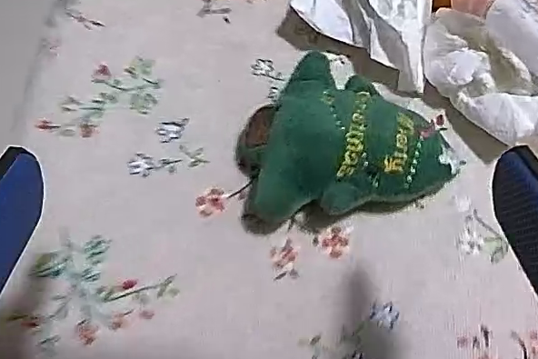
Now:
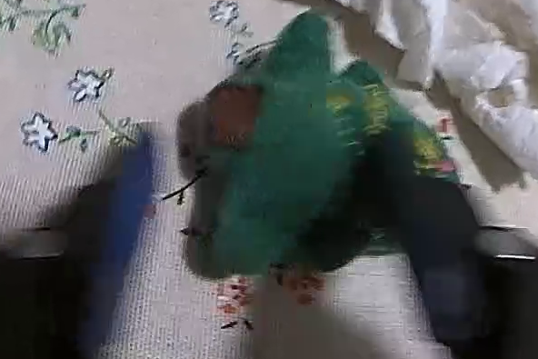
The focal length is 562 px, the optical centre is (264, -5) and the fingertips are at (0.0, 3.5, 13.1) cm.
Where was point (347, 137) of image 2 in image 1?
[339, 126]
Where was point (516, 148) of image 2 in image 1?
[491, 125]
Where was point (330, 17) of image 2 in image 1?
[338, 54]
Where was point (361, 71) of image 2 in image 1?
[355, 83]
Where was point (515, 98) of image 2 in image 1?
[487, 88]
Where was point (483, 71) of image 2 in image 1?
[455, 72]
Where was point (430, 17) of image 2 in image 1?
[405, 40]
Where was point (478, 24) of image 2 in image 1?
[447, 38]
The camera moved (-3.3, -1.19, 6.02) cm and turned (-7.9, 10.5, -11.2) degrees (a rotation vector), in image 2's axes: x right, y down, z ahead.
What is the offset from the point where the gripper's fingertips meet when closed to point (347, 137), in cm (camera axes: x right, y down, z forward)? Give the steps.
In image 1: (339, 126)
Lens distortion: small
Corrected for the turn = (339, 126) rotated by (7.9, -10.5, 11.2) degrees = (217, 48)
Parallax in x = 217 - 347 = -130 px
Pixels from centre = 217 - 264 = -47 px
Depth = (focal length * move right - pixels from centre * move ahead) / parallax = (562 * (-3.3) - (-47) * 6.02) / (-130) = (-1854.6 - (-282.94)) / (-130) = -1571.66 / (-130) = 12.1 cm
Right of the camera = (x - centre x) * depth / focal length = (347 - 264) * 12.1 / 562 = 1.8 cm
Down from the camera = (y - centre y) * depth / focal length = (137 - (-5)) * 12.1 / 562 = 3.1 cm
Offset = (right, down, depth) - fingertips = (1.8, 3.1, 12.1) - (0.0, 3.5, 13.1) = (1.8, -0.4, -1.0) cm
Between the fingers? yes
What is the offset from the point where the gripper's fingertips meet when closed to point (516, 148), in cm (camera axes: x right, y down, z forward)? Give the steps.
In image 1: (491, 125)
Lens distortion: noticeable, but triangulation still works here
Corrected for the turn = (491, 125) rotated by (7.9, -10.5, 11.2) degrees = (355, 70)
Parallax in x = 355 - 516 = -161 px
Pixels from centre = 355 - 264 = 91 px
Depth = (focal length * move right - pixels from centre * move ahead) / parallax = (562 * (-3.3) - 91 * 6.02) / (-161) = (-1854.6 - 547.82) / (-161) = -2402.42 / (-161) = 14.9 cm
Right of the camera ≈ 7.4 cm
Down from the camera ≈ 4.5 cm
Offset = (right, down, depth) - fingertips = (7.4, 4.5, 14.9) - (0.0, 3.5, 13.1) = (7.4, 1.0, 1.8) cm
Between the fingers? no
